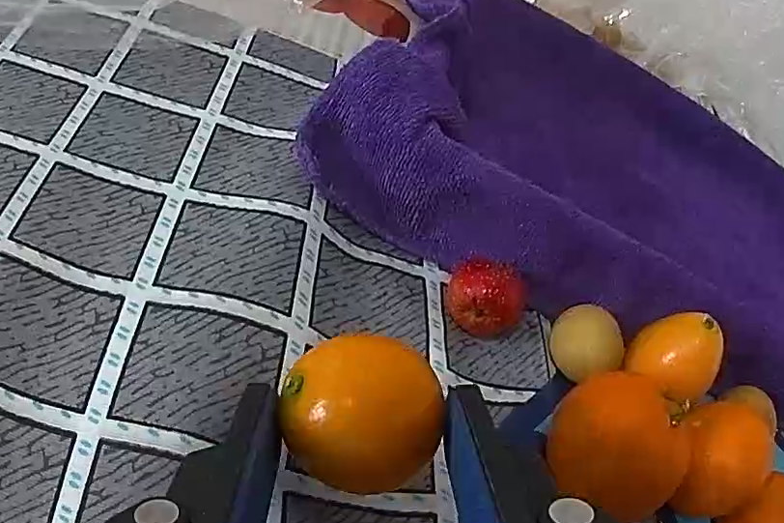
Looking at this photo's reflection in a mirror, which side of the picture is the yellow-green fruit near x=588, y=339 on, right or left?
left
Which way would you flick the orange near x=362, y=409, right or left from the camera's view, to widen its gap to the red strawberry near x=486, y=296?
left
To line the orange near x=362, y=409 up horizontally with the red strawberry near x=486, y=296 in the image, which way should it slide, left or right?
right
To bring the camera into contact with one of the yellow-green fruit near x=588, y=339 or the orange near x=362, y=409, which needs more travel?
the yellow-green fruit
Would the orange near x=362, y=409 lead if the red strawberry near x=486, y=296 and the orange near x=362, y=409 got reeled in toward the camera together?
yes
